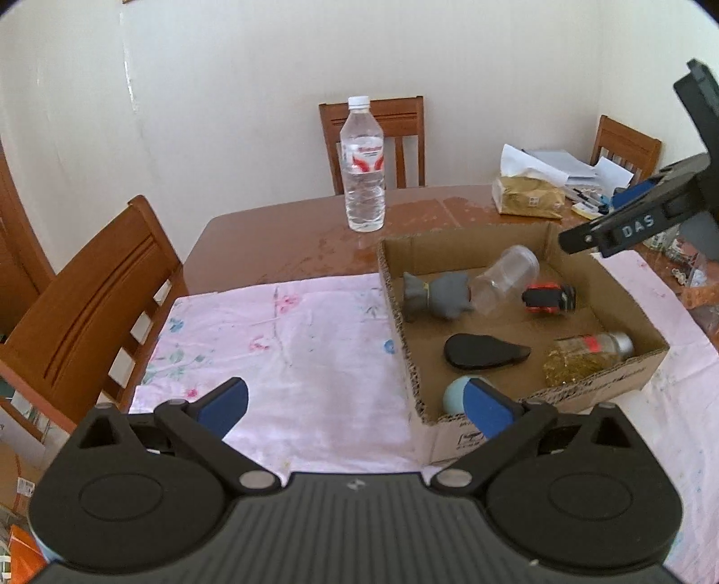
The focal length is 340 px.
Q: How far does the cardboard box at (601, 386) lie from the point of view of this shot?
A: Roughly 20.7 cm from the viewpoint.
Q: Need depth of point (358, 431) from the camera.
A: Looks like 27.6 cm.
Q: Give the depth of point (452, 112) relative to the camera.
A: It's roughly 113.0 cm from the lens.
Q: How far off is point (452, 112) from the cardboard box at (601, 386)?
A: approx 124.5 cm
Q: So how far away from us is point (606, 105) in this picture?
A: The camera is 102.3 cm from point (606, 105).
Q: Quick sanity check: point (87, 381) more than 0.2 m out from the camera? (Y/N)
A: Y
